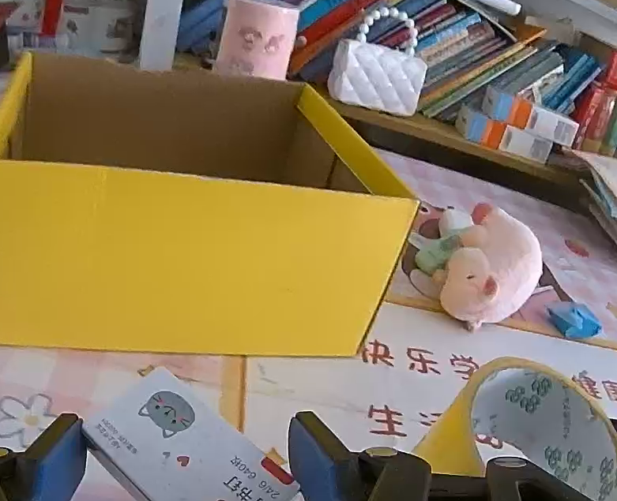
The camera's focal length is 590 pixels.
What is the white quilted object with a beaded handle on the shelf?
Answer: It looks like a small white handbag.
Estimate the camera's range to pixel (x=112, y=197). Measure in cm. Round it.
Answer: 27 centimetres.
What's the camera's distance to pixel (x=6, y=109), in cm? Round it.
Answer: 30 centimetres.
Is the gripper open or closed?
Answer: It is open.
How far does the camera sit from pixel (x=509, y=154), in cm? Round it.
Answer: 84 centimetres.
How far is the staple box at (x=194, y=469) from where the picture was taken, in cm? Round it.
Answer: 12 centimetres.
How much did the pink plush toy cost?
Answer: I can't tell from the photo how much the plush toy cost.
